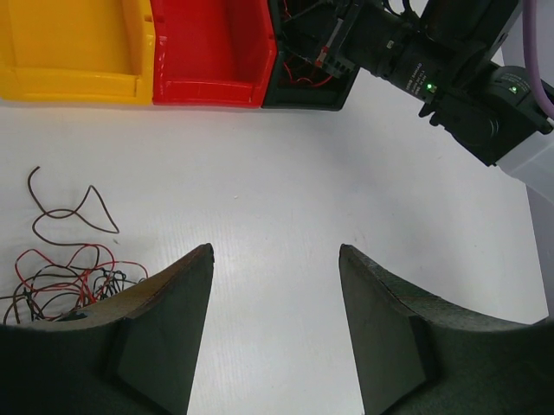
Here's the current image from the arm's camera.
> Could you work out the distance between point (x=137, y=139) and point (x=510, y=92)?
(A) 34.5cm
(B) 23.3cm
A
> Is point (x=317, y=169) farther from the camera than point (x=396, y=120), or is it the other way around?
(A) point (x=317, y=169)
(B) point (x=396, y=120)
B
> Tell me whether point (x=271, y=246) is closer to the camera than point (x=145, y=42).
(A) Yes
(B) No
B
